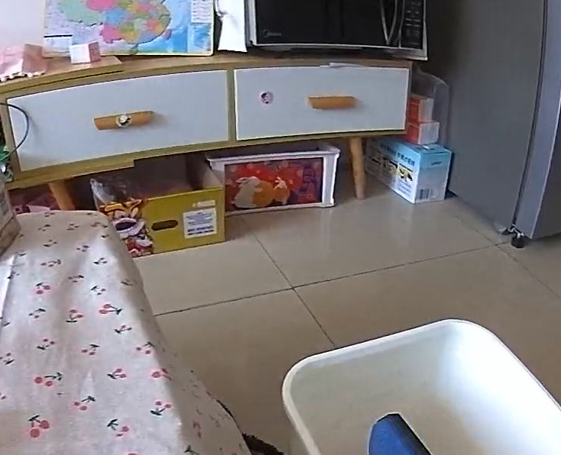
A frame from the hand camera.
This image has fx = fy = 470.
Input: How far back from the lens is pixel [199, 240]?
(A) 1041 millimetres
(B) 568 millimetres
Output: (A) 1041 millimetres
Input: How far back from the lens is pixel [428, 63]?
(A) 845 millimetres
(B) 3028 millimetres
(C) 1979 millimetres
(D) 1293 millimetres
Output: (D) 1293 millimetres
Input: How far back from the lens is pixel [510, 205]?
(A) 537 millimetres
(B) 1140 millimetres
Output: (B) 1140 millimetres
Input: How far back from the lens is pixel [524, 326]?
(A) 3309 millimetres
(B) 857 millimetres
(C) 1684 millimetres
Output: (B) 857 millimetres
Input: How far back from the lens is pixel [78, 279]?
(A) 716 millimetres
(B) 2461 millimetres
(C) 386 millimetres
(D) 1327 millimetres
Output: (C) 386 millimetres
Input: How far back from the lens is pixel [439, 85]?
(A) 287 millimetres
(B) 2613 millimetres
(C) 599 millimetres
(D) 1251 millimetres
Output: (D) 1251 millimetres
